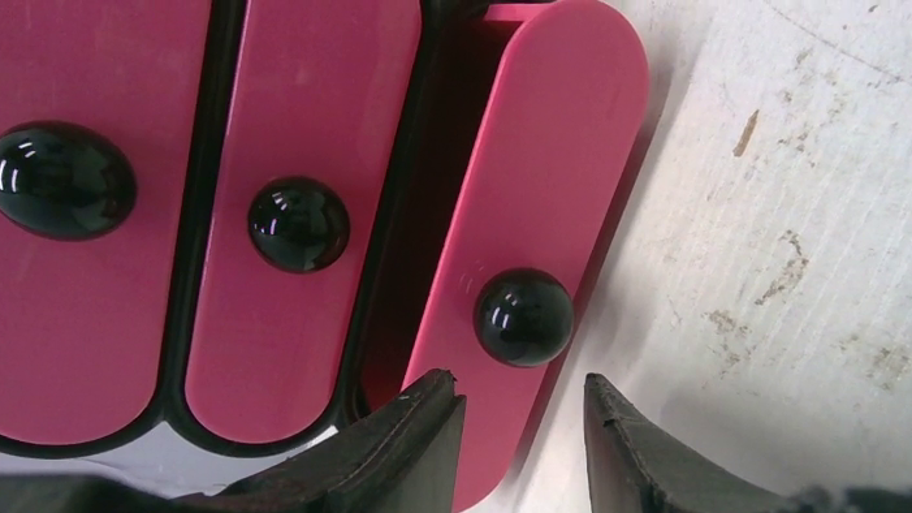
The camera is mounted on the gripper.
Input: whats the distance to the narrow pink plastic bar at pixel (569, 97) from the gripper fingers
In m, please.
Output: That's about 0.082 metres.
Input: Am I, at my fingertips, closer than 0.3 metres to the black knob at pixel (63, 189)? True or false?
Output: True
